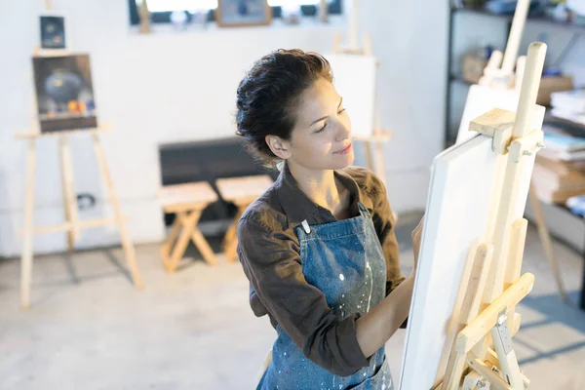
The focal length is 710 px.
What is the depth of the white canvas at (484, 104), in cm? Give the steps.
Edge pixels: (456, 144), (518, 90)
Physical size ≈ 28.5 cm
Size in the image = √((518 - 456)² + (144 - 90)²) = 82 px
Depth = focal length × physical size / size in the image = 710 × 28.5 / 82 = 246.8 cm
